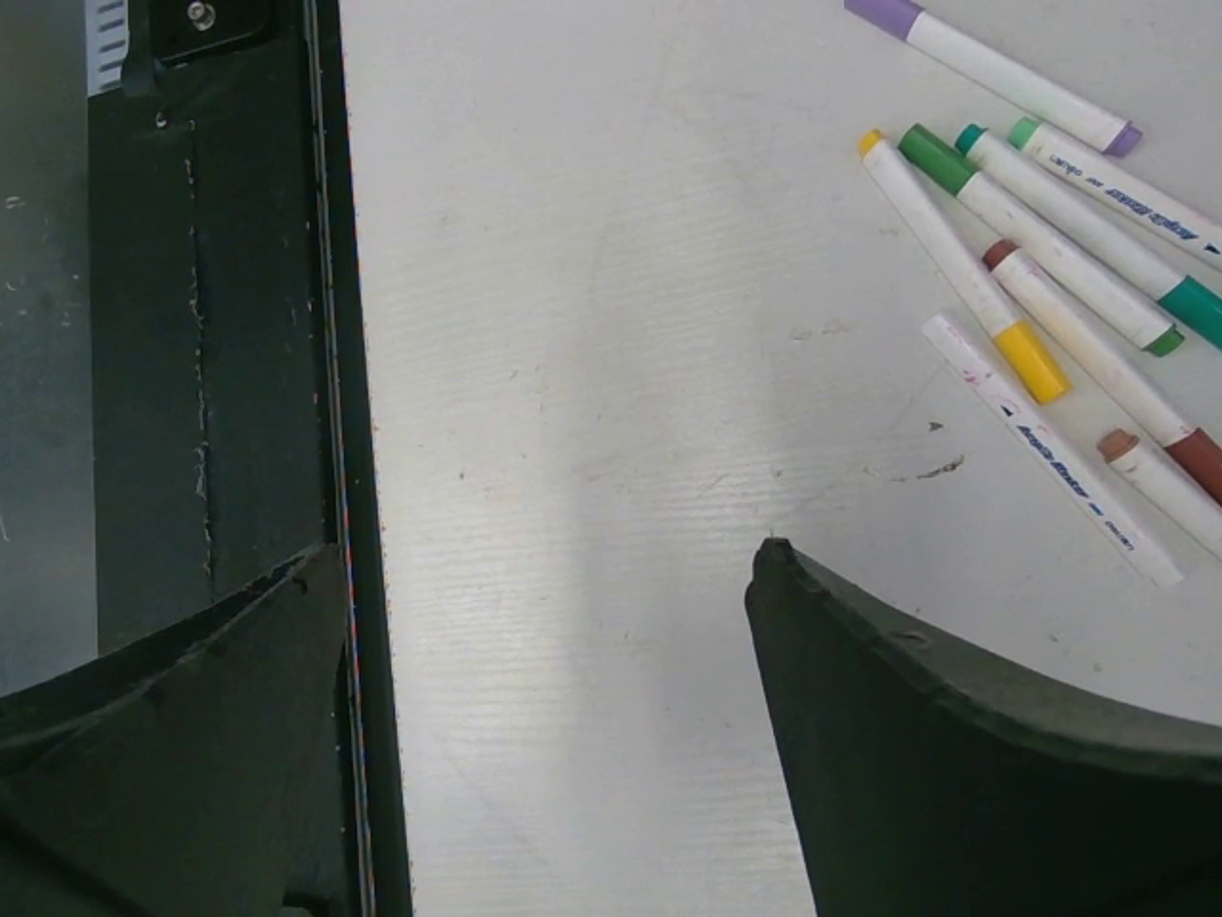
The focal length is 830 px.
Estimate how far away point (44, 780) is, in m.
0.061
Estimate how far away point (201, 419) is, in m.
0.400
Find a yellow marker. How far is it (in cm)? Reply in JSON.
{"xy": [999, 316], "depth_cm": 30.0}
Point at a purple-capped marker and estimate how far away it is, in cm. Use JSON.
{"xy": [1100, 128], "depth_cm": 29.5}
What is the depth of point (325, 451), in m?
0.381
